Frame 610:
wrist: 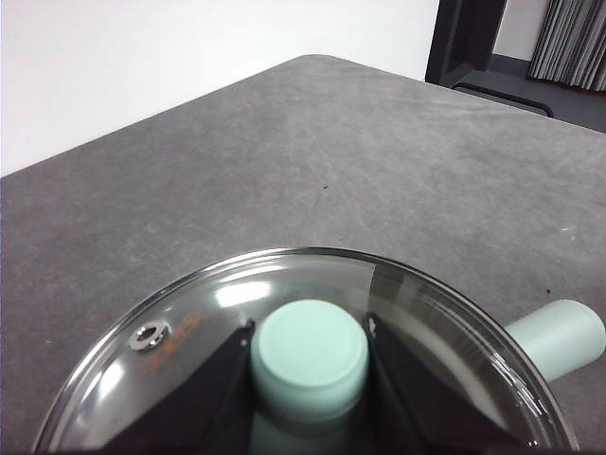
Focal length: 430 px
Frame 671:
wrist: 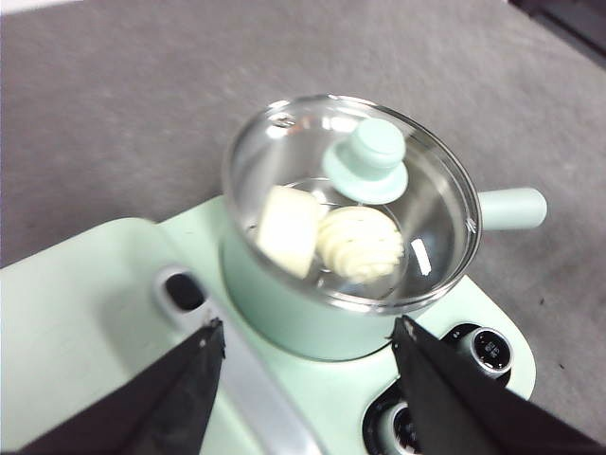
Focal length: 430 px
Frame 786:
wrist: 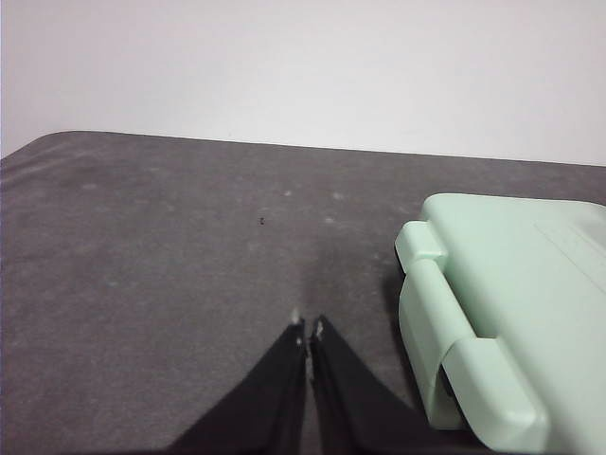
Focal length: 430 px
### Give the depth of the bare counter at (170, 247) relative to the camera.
~40.8 cm

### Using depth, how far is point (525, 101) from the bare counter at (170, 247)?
~60.1 cm

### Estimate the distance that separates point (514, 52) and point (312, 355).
~69.4 cm

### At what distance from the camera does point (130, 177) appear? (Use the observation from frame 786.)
~54.6 cm

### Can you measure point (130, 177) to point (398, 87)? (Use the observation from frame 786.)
~42.1 cm

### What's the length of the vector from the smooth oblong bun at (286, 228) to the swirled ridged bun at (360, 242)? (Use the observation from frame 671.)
~4.8 cm

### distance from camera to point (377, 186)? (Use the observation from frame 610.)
~49.2 cm

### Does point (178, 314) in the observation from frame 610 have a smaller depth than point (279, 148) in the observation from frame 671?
yes

